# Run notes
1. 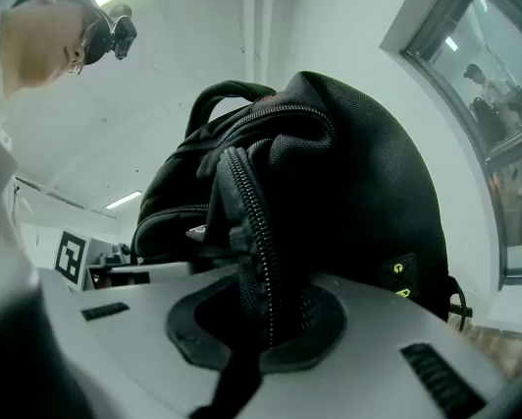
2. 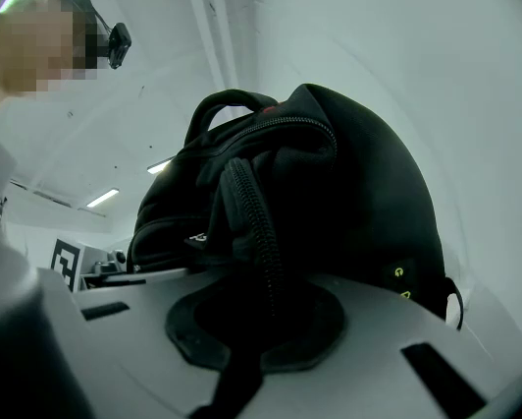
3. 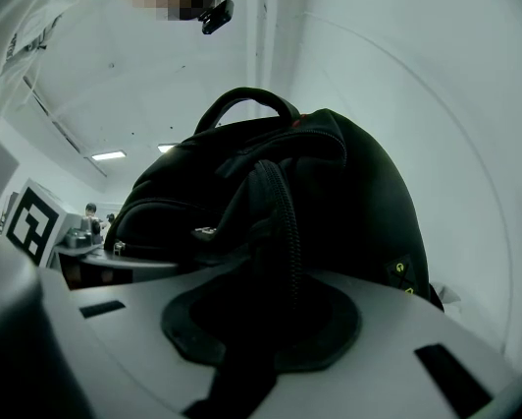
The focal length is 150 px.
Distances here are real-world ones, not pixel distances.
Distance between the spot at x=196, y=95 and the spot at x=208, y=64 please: 22.5 inches
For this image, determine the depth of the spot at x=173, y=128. 98.7 inches
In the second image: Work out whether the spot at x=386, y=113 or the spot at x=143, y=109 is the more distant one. The spot at x=143, y=109
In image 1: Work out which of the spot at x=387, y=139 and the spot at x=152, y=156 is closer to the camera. The spot at x=387, y=139
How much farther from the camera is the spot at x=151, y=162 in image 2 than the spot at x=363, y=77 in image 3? 96.5 inches
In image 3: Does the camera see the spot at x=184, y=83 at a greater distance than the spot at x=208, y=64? Yes
